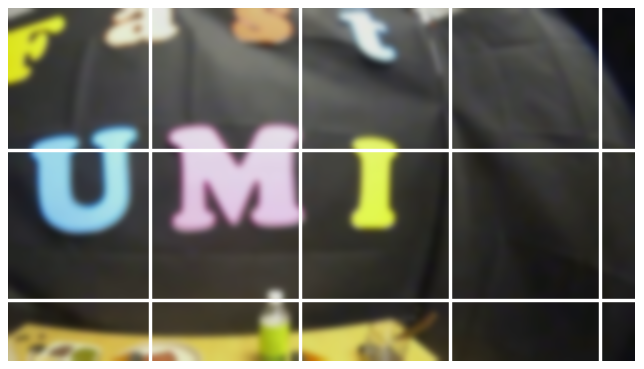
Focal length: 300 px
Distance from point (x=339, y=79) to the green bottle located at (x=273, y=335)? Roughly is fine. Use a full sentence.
Measured point to point, the green bottle located at (x=273, y=335) and point (x=339, y=79) are 32 in apart.
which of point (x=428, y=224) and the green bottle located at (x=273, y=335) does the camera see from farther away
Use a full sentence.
Checking point (x=428, y=224) against the green bottle located at (x=273, y=335), the farther from the camera turns out to be point (x=428, y=224).
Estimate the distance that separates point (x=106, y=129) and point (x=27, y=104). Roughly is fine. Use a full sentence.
The straight-line distance between point (x=106, y=129) and point (x=27, y=104) is 13 in.
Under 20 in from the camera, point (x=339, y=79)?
no
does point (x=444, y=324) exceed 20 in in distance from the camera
yes
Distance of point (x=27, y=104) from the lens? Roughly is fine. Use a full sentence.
From the viewpoint of this photo, point (x=27, y=104) is 22 in away.
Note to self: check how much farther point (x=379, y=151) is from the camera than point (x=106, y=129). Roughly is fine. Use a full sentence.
Along the optical axis, point (x=379, y=151) is offset behind point (x=106, y=129) by 11 in.
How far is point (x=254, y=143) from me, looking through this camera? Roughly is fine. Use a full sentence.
The z-distance from the camera to point (x=254, y=143) is 30 in.
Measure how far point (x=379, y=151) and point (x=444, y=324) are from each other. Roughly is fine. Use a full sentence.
The real-world distance between point (x=379, y=151) and point (x=444, y=324) is approximately 27 in.
